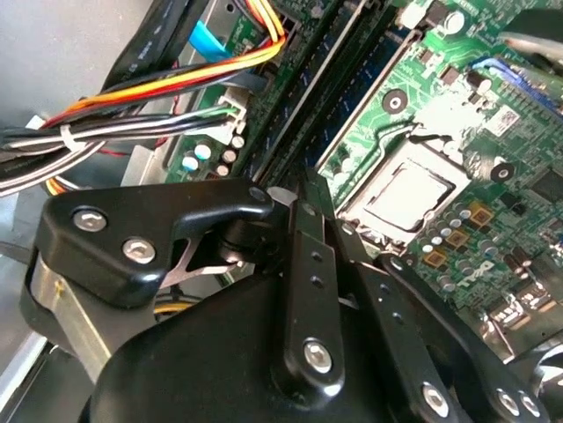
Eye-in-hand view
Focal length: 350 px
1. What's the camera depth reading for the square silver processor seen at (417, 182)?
I'd say 18.3 cm.
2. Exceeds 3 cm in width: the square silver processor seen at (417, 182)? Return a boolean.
True
